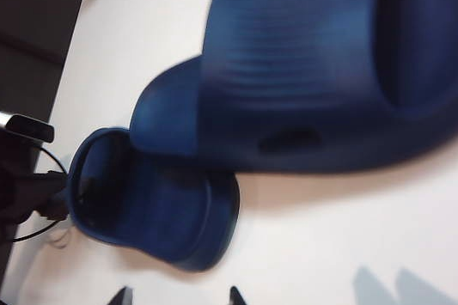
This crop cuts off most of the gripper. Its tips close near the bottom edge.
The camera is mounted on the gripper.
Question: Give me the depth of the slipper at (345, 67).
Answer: Roughly 18.6 cm.

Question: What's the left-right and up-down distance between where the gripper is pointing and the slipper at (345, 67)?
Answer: 6.7 cm to the right and 1.5 cm up, roughly.

